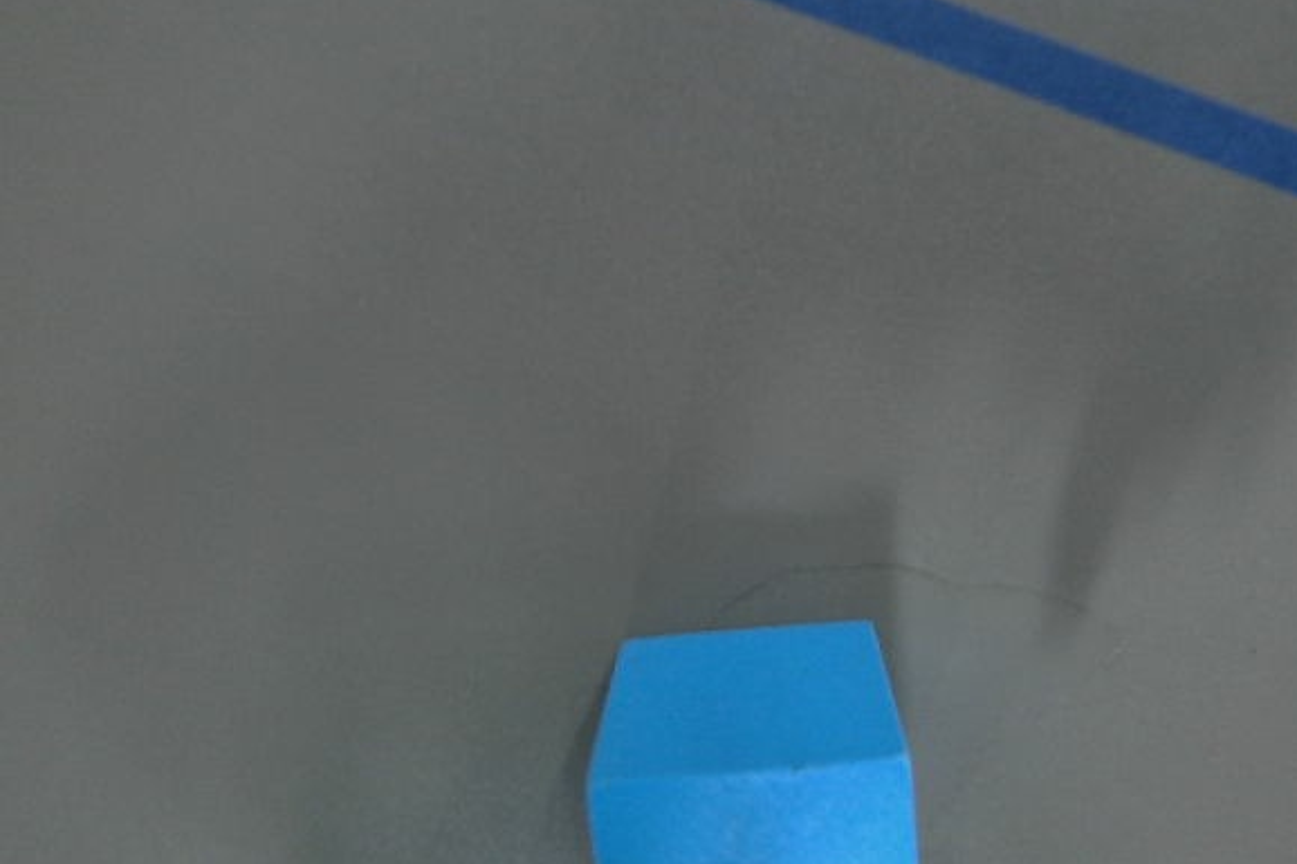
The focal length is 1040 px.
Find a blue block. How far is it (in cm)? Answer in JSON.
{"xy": [750, 773], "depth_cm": 15.5}
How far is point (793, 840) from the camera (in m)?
0.155
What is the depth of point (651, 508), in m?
0.199
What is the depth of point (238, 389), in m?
0.195
